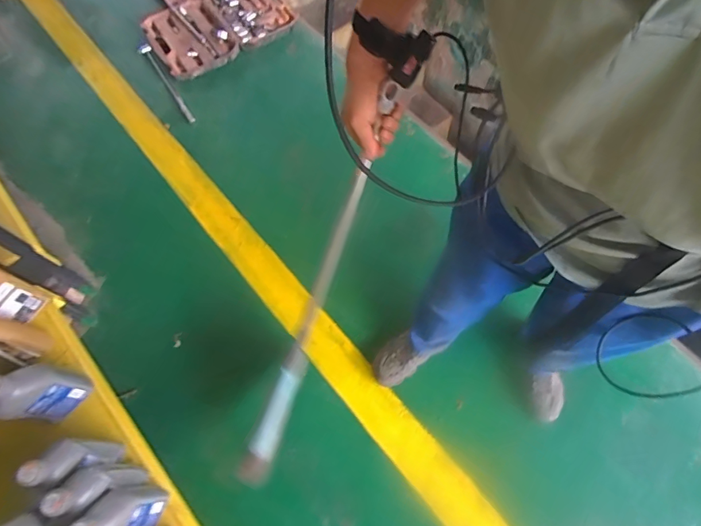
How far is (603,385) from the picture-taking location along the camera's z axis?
116.6 centimetres

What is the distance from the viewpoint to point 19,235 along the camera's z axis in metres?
1.388

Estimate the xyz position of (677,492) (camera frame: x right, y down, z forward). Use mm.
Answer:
(864, 608, 1036)

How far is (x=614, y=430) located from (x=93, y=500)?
4.049ft

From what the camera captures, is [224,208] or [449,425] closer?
[449,425]

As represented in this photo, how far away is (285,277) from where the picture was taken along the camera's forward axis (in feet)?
4.642

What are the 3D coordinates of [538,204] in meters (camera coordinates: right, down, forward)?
(0.215, -0.067, 0.464)

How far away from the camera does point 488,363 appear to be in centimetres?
121.3

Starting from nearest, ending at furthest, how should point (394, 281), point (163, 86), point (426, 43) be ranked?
point (426, 43)
point (394, 281)
point (163, 86)

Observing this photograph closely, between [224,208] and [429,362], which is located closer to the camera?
[429,362]

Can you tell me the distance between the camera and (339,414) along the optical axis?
4.204ft

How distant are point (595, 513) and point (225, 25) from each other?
2.146 metres

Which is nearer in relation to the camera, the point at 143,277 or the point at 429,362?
the point at 429,362

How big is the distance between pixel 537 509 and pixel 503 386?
0.314 metres

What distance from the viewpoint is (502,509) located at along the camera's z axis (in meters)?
1.069

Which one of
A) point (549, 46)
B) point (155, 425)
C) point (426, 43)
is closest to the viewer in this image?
point (549, 46)

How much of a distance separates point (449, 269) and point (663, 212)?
0.521 m

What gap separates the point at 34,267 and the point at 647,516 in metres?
1.774

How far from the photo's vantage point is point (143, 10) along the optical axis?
2.031 metres

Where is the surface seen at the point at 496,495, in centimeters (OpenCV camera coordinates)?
(38.9, 61.4, 108.7)

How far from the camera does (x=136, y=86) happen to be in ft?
5.668

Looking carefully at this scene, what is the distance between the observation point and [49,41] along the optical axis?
199.1cm

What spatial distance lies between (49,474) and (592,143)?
965 millimetres
